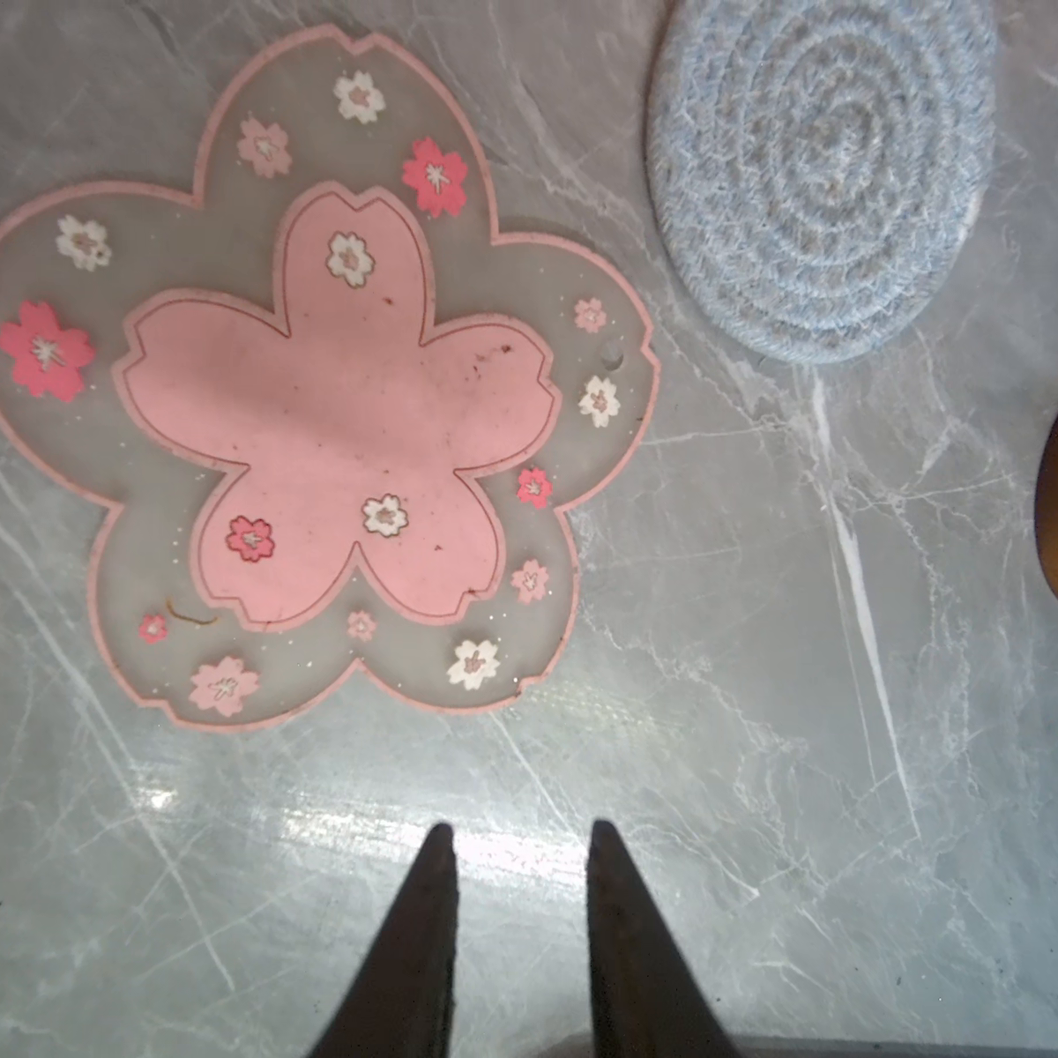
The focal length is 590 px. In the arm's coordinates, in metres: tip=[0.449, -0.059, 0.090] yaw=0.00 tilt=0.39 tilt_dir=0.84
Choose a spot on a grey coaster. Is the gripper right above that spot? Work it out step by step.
Grey coaster: at (817, 104)
Going straight down, the gripper lands at: (458, 667)
Offset right in the image ≈ 0.094 m
Offset up in the image ≈ 0.138 m
Image right, in the arm's axes = (cos(yaw), sin(yaw)) = (cos(0.00), sin(0.00)) = (1.000, 0.000)
Image up, in the arm's axes = (-sin(yaw), cos(yaw)) = (0.000, 1.000)
Move = offset right × image right + offset up × image up = 0.094 × (1.000, 0.000) + 0.138 × (0.000, 1.000) = (0.094, 0.138) m
Target = tip + move = (0.449, -0.059) + (0.094, 0.138) = (0.543, 0.079) m
Distance to move = √(0.094² + 0.138²) = 0.167 m
Lined up (within 0.02 m)? 0.167 ≥ 0.02, so no
